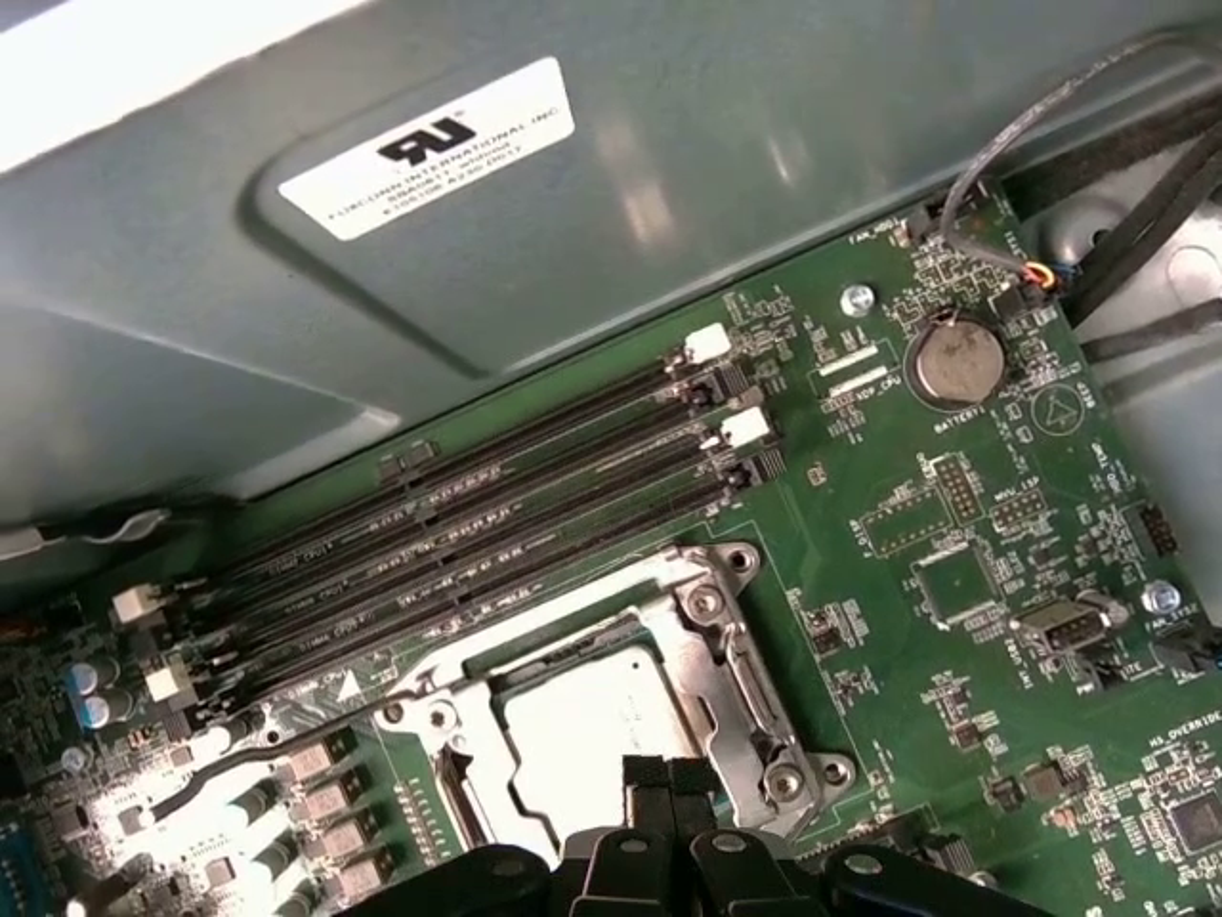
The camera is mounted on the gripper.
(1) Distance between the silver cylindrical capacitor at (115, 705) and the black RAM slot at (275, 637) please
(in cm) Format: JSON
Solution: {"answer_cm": 4.3}
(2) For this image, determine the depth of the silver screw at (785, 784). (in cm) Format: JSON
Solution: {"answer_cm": 17.7}
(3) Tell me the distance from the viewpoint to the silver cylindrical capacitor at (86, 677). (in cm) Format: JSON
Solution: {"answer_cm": 18.5}
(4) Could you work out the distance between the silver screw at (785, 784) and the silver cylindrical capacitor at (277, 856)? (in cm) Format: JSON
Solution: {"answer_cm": 12.7}
